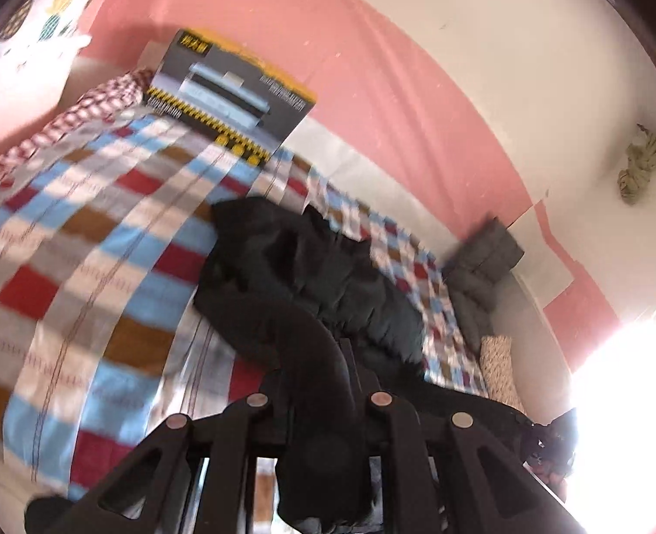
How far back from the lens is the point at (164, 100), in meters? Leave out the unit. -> 0.504
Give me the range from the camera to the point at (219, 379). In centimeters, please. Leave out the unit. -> 28.4
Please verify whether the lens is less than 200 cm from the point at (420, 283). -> yes
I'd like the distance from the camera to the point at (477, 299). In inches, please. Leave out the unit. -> 48.3
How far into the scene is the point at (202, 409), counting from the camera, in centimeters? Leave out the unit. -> 24.1
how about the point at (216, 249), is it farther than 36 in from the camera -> no
